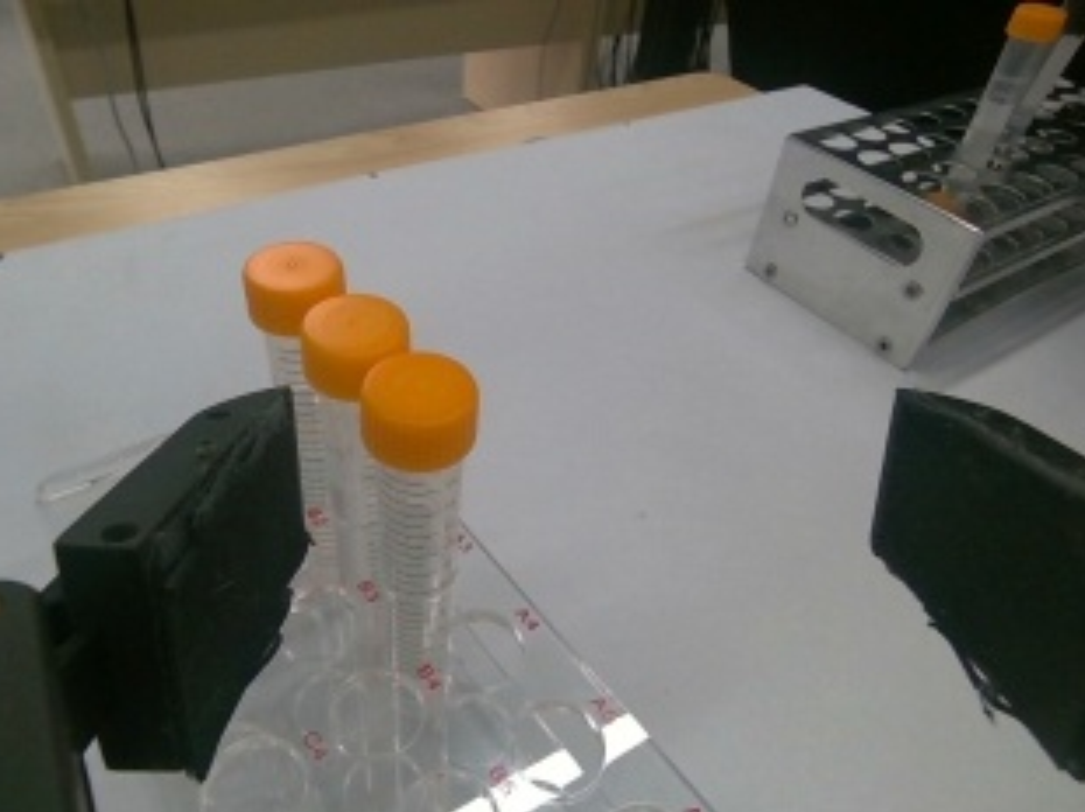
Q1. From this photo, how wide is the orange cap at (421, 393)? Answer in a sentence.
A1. The real-world width of the orange cap at (421, 393) is close to 0.8 inches.

